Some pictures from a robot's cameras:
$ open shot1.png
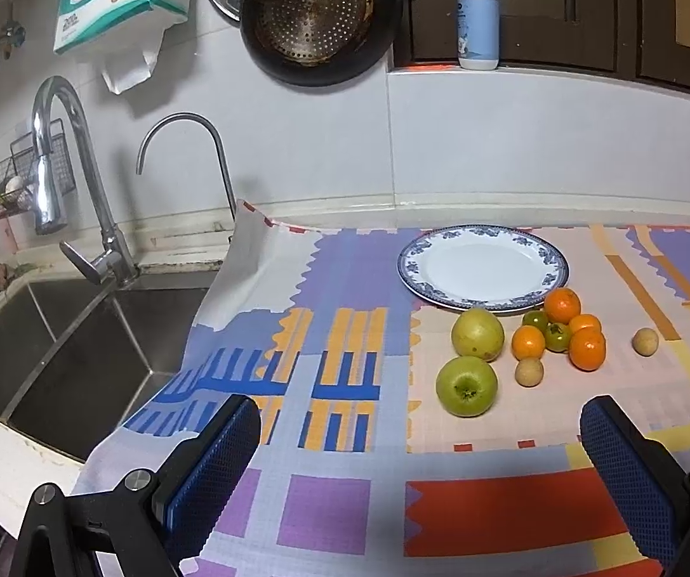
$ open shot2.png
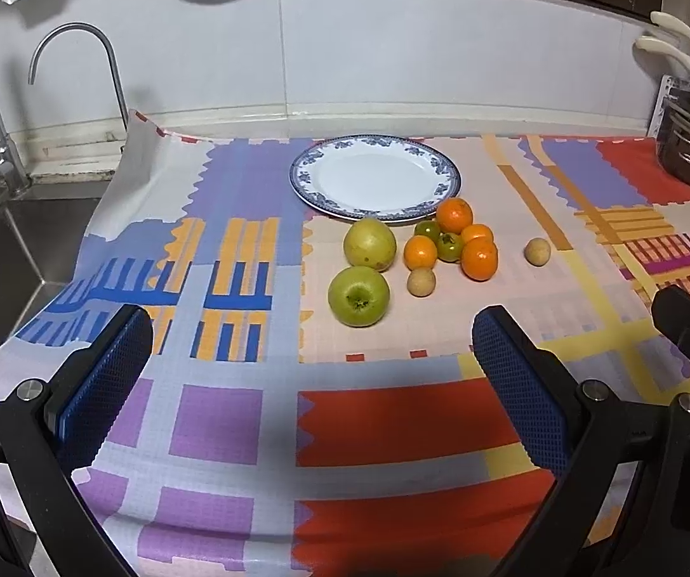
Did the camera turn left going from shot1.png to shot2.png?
no
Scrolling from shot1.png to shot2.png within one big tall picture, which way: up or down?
down
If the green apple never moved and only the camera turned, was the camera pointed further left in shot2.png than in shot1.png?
no
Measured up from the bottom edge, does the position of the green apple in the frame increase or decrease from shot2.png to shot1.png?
decrease
